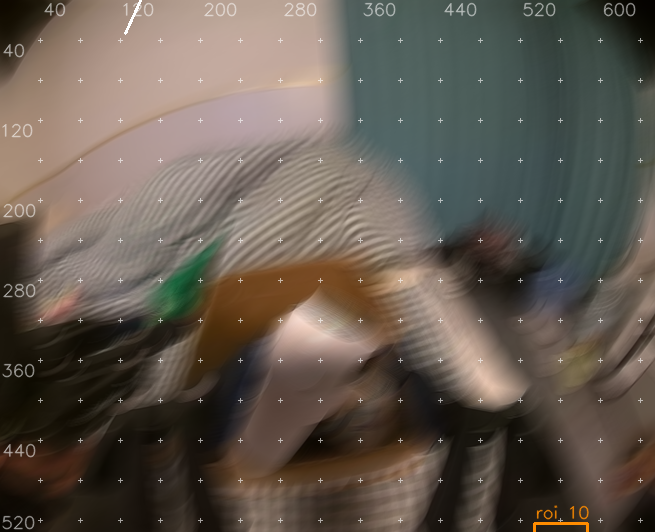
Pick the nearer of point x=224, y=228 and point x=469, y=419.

In this photo, of point x=224, y=228 and point x=469, y=419, the one closer to the camera is point x=469, y=419.

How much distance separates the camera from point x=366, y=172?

The depth of point x=366, y=172 is 54.8 cm.

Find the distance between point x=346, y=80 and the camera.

Seen from the camera, point x=346, y=80 lies at a depth of 99.0 cm.

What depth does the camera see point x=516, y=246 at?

From where the picture was taken, point x=516, y=246 is about 144.6 cm away.

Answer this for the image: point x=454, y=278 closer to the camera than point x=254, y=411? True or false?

false

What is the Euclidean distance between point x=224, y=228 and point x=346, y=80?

Measured point to point, point x=224, y=228 and point x=346, y=80 are 106.9 cm apart.

